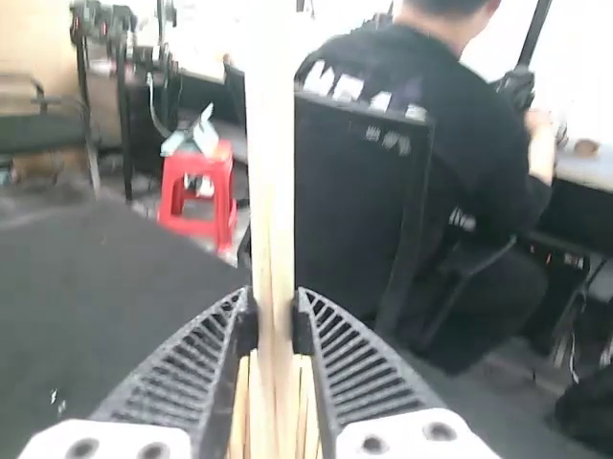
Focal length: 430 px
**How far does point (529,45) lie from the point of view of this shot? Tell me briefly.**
Approximately 1123 mm.

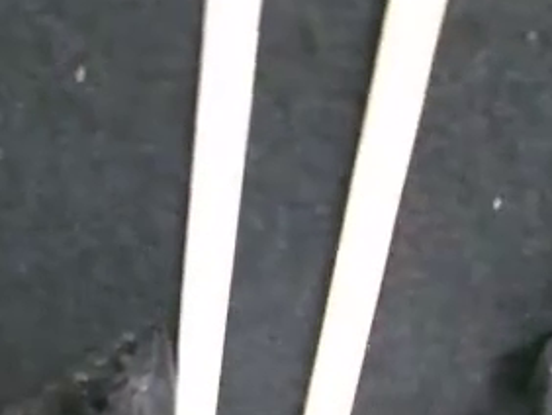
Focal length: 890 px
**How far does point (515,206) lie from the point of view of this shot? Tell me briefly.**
Approximately 116 mm.

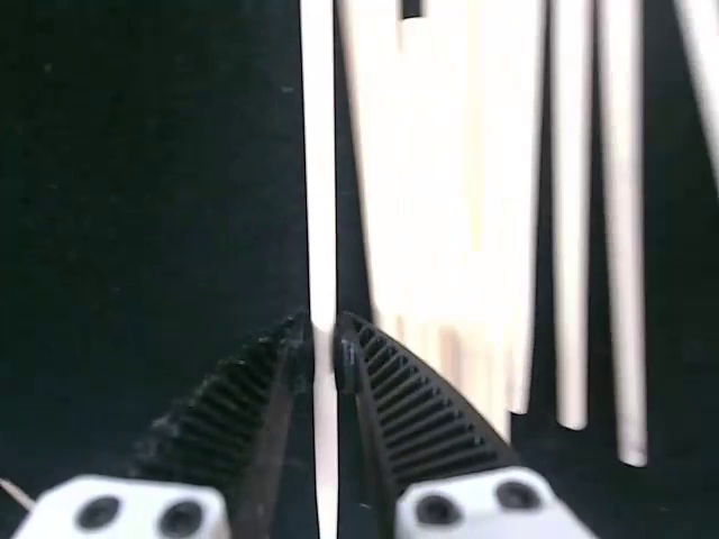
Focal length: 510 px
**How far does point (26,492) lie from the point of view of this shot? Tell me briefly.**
Approximately 156 mm.

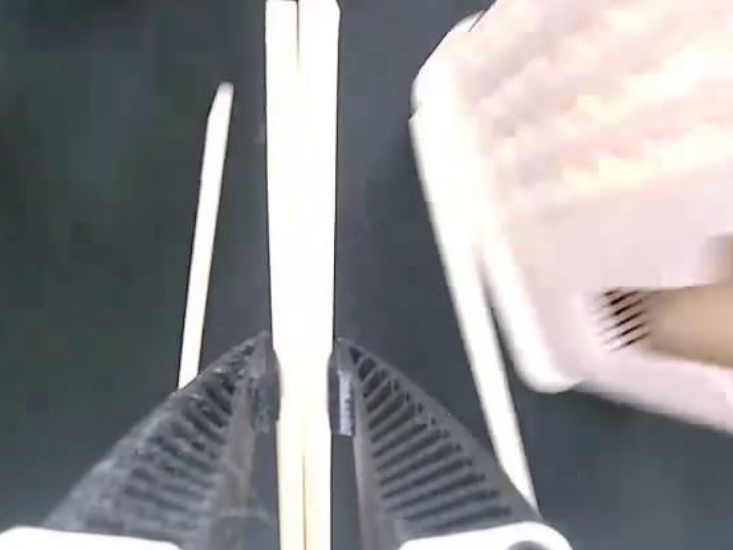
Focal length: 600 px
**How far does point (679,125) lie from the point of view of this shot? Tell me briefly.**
Approximately 146 mm.

